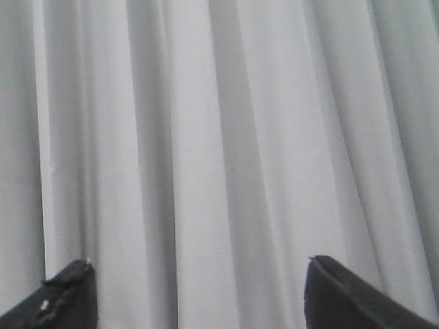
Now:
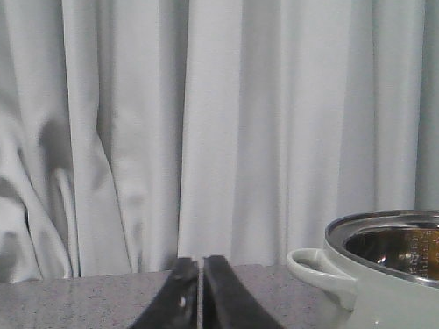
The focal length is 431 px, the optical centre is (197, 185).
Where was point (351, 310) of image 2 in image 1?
out of view
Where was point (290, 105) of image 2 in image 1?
[291, 297]
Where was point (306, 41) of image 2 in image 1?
[295, 231]
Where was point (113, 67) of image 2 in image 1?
[97, 279]
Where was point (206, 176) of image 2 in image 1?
out of view
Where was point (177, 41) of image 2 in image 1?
[163, 246]
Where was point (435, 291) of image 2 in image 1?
out of view
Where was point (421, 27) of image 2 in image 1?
[409, 204]
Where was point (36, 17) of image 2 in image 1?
[15, 242]
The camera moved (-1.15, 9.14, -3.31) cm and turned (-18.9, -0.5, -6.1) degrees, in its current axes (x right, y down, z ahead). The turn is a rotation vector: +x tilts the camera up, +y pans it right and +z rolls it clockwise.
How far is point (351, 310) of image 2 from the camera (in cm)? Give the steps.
Match in image 1: out of view, so can't triangulate
Depth by eye ≈ 32.0 cm
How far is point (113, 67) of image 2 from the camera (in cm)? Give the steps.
Match in image 1: (97, 279)
Lens distortion: small
Corrected for the turn = (97, 279) rotated by (18.9, 0.5, 6.1) degrees = (100, 125)
Parallax in y = 125 - 67 = 58 px
Pixels from centre = 125 - 185 = -60 px
Depth = (focal length · move down - pixels from centre · move ahead) / parallax = (431 · 9.14 - (-60) · (-3.31)) / 58 = (3939.34 - 198.6) / 58 = 3740.74 / 58 = 64.5 cm
